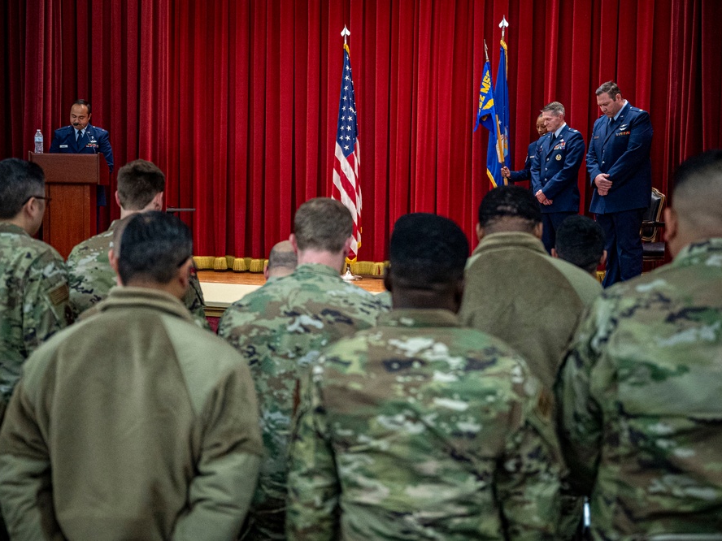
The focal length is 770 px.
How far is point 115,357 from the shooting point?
139 centimetres

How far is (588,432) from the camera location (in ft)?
4.82

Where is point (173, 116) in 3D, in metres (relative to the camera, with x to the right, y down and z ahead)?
(-2.08, -1.71, 8.58)

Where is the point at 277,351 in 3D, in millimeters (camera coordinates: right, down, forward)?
(-205, 199, 1900)

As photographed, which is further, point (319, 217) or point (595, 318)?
point (319, 217)

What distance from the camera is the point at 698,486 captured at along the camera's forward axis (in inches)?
51.7

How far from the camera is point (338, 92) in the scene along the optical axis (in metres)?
8.00

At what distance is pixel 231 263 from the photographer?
8541mm

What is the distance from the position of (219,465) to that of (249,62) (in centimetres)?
745

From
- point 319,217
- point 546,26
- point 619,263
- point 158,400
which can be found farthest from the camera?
point 546,26

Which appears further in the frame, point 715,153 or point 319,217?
point 319,217

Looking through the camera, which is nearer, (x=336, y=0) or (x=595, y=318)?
(x=595, y=318)

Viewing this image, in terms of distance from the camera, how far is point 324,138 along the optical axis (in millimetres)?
8190

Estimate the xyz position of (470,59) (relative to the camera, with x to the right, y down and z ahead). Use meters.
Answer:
(1.06, -2.04, 7.52)

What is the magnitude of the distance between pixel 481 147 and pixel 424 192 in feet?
2.38

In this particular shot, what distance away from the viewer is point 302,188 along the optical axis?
8327mm

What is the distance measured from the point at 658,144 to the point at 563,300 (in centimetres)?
525

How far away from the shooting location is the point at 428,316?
1.40 meters

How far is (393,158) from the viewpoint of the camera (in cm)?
801

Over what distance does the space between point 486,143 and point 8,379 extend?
19.6 feet

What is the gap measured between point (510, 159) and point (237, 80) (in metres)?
3.08

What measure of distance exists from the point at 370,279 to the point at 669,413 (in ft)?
21.2

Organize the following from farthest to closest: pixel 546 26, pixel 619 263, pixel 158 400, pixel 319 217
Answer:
pixel 546 26, pixel 619 263, pixel 319 217, pixel 158 400
